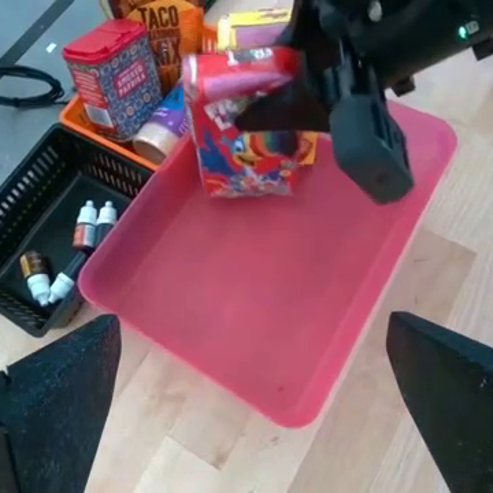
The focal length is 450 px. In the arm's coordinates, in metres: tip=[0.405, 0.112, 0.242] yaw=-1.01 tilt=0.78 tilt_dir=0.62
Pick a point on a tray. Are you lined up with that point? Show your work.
Tray: at (274, 301)
Where the gripper would land if it went straight down: (243, 413)
Offset right in the image ~ 0.028 m
Offset up in the image ~ 0.085 m
Image right, in the arm's axes = (cos(yaw), sin(yaw)) = (cos(-1.01), sin(-1.01)) = (0.532, -0.847)
Image up, in the arm's axes = (-sin(yaw), cos(yaw)) = (0.847, 0.532)
Move = offset right * image right + offset up * image up = 0.028 * (0.532, -0.847) + 0.085 * (0.847, 0.532) = (0.087, 0.022) m
Target = tip + move = (0.405, 0.112) + (0.087, 0.022) = (0.492, 0.134) m
Distance to move = sqrt(0.087**2 + 0.022**2) = 0.090 m
Lined up (within 0.02 m)? 0.090 >= 0.02, so no
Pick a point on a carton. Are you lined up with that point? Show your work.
Carton: at (245, 130)
Where the gripper would land if it went straight down: (243, 413)
Offset right in the image ~ 0.007 m
Offset up in the image ~ 0.162 m
Image right, in the arm's axes = (cos(yaw), sin(yaw)) = (cos(-1.01), sin(-1.01)) = (0.532, -0.847)
Image up, in the arm's axes = (-sin(yaw), cos(yaw)) = (0.847, 0.532)
Move = offset right * image right + offset up * image up = 0.007 * (0.532, -0.847) + 0.162 * (0.847, 0.532) = (0.141, 0.080) m
Target = tip + move = (0.405, 0.112) + (0.141, 0.080) = (0.546, 0.192) m
Distance to move = sqrt(0.141**2 + 0.080**2) = 0.162 m
Lined up (within 0.02 m)? 0.162 >= 0.02, so no
